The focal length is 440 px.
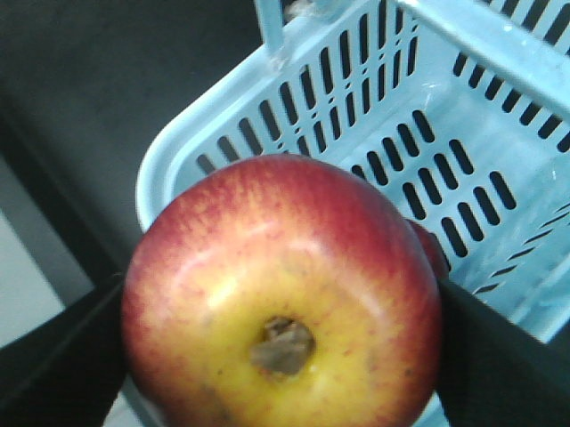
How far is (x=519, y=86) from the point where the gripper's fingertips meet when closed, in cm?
10.0

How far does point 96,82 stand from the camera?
462 millimetres

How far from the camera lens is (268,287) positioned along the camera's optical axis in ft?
0.289

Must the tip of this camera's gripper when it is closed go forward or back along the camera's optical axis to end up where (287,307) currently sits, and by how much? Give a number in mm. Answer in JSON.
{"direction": "back", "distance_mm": 32}

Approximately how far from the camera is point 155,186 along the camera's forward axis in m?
0.242

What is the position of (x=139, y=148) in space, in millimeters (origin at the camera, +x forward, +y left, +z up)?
(425, 144, 50)

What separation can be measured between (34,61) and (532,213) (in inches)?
19.95

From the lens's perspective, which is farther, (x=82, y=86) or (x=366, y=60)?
(x=82, y=86)

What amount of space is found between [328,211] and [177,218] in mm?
34

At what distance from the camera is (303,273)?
0.089m

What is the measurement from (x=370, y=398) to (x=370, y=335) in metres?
0.012

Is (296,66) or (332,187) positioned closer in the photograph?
(332,187)

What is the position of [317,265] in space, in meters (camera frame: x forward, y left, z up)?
(0.089, -0.006, -0.013)

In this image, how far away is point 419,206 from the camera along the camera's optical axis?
36.7 cm

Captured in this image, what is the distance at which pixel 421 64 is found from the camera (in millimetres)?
354

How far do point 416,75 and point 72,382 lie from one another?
0.342m

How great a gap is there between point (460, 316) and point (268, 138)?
0.657 ft

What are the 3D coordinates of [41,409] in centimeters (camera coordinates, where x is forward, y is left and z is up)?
(7.3, 4.1, -3.5)

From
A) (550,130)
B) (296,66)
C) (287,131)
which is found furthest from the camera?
(550,130)

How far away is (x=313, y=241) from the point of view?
0.091 meters

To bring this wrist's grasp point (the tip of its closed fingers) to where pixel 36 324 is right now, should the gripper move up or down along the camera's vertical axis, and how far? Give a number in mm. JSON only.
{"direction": "down", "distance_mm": 67}

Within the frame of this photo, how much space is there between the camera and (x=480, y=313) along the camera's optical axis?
0.322 ft

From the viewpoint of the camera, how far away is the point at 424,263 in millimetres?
104

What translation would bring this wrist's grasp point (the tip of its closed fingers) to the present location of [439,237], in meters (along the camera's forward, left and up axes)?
(0.229, -0.118, 0.000)

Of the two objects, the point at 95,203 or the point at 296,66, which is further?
the point at 95,203

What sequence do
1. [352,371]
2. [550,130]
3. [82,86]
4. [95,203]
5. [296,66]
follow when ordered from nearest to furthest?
[352,371], [296,66], [550,130], [95,203], [82,86]

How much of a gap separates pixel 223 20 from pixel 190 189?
420 mm
